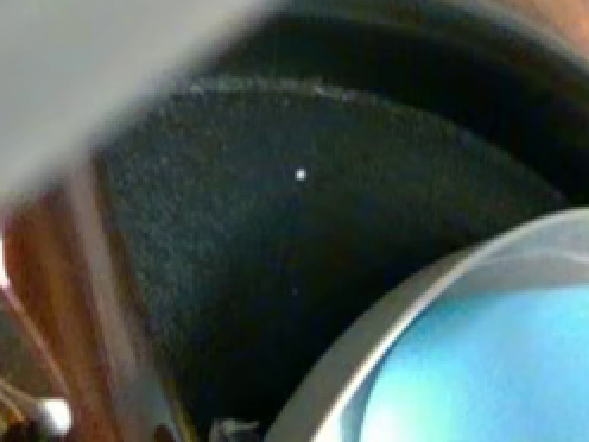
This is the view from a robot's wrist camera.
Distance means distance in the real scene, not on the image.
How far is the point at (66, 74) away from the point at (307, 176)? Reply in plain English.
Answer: A straight line from the point at (66, 74) to the point at (307, 176) would be 5.3cm long.
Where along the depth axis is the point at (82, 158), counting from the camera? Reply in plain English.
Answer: The estimated depth of the point at (82, 158) from the camera is 12.2cm.
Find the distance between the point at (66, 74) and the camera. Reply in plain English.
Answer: The distance between the lens and the point at (66, 74) is 11.8cm.
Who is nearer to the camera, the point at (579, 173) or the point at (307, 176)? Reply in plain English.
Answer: Between the point at (579, 173) and the point at (307, 176), the one that comes first in depth is the point at (307, 176).
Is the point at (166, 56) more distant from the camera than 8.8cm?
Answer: yes
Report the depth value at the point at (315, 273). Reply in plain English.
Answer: The picture puts the point at (315, 273) at a depth of 15.8cm.
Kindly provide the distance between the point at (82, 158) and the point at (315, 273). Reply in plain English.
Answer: Between the point at (82, 158) and the point at (315, 273), the distance is 5.3cm.
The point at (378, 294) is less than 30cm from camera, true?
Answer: yes
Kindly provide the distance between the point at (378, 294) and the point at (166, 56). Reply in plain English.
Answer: From the point at (378, 294) to the point at (166, 56) it is 6.5cm.
